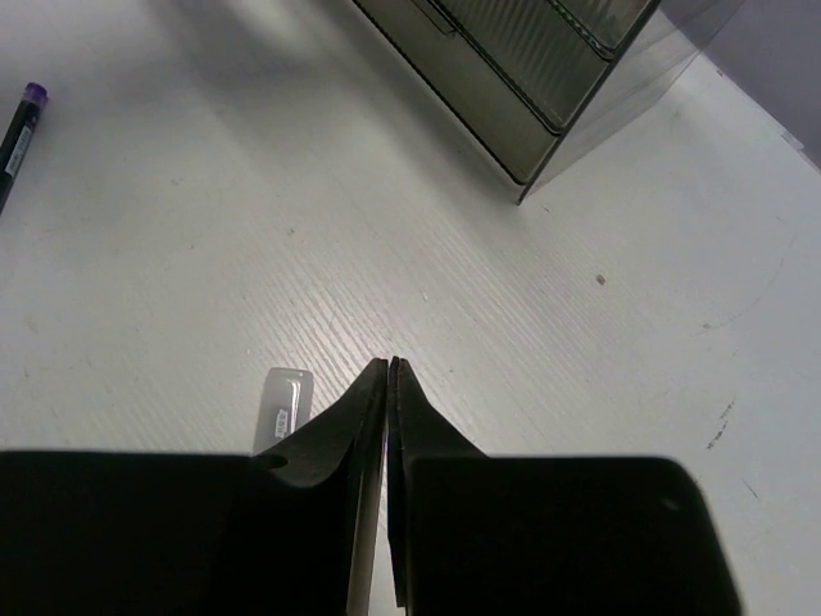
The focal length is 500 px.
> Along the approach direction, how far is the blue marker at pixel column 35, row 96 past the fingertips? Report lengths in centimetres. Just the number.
18.5
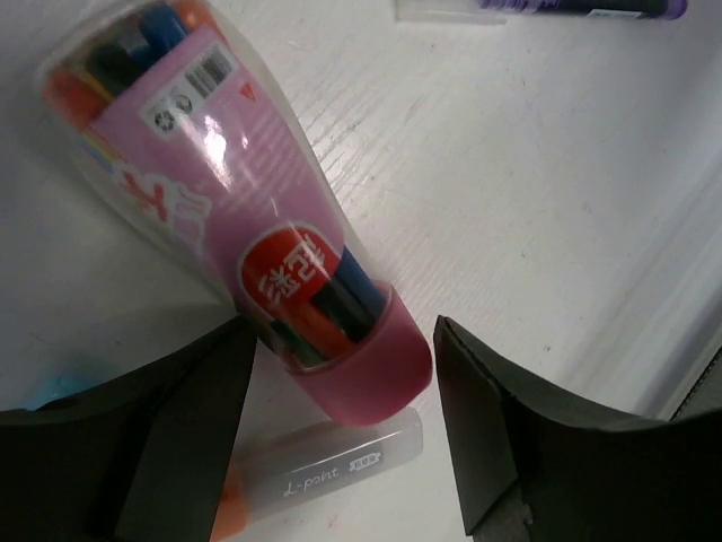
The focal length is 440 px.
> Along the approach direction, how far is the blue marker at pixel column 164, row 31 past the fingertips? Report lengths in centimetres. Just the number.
1.0
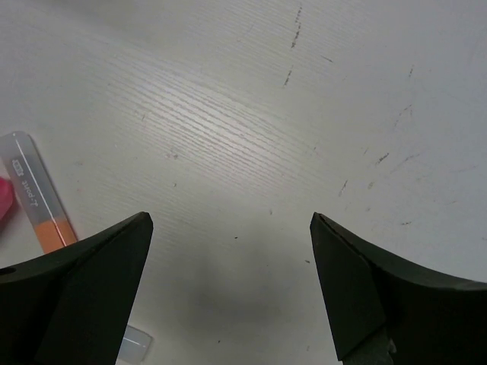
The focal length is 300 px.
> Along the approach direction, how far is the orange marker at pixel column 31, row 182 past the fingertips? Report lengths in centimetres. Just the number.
6.0
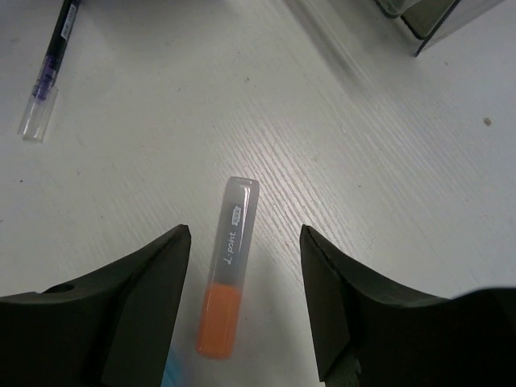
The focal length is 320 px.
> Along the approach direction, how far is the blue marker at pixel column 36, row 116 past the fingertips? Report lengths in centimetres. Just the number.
10.9
